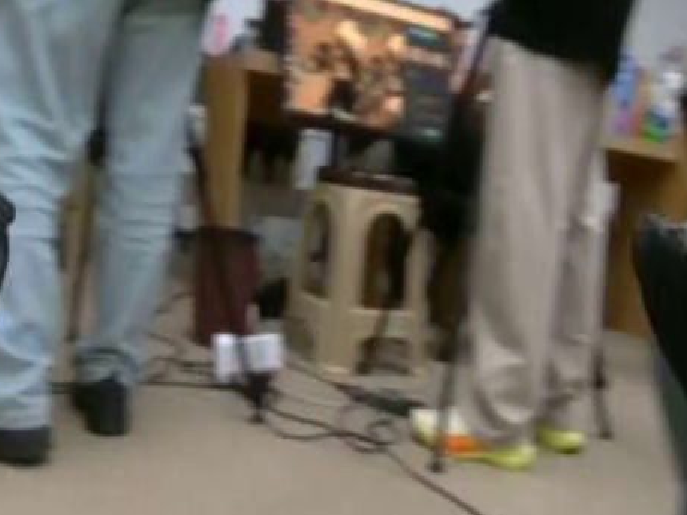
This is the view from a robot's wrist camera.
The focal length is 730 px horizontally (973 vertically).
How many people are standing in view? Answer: There are two people standing in view.
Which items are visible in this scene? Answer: Two people's legs, a stool, a screen, cables, a bin, shoes
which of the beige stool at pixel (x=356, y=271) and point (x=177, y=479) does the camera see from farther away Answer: beige stool at pixel (x=356, y=271)
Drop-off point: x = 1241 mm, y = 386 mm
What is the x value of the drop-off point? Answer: The x value of the drop-off point is 1241 mm.
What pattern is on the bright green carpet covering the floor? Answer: The floor is beige, not bright green.
